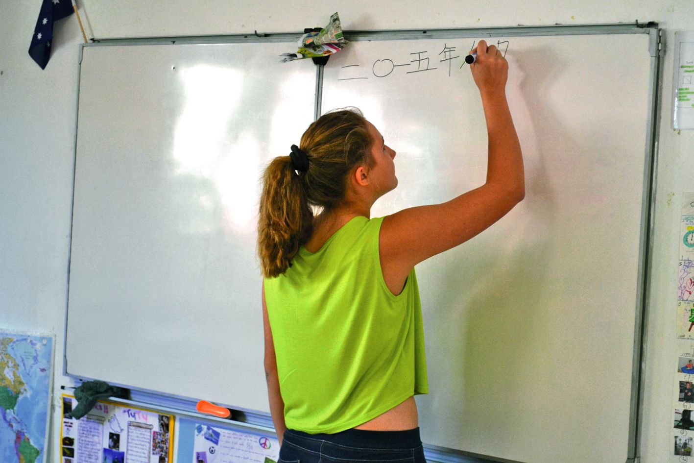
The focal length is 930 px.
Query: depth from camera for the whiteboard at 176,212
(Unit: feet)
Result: ~10 feet
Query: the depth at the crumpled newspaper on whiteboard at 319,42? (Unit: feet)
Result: ~9 feet
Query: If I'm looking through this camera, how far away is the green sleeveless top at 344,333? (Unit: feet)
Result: ~7 feet
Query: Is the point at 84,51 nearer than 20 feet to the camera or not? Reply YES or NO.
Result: YES
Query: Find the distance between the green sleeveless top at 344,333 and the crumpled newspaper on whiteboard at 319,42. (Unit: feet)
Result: ~3 feet
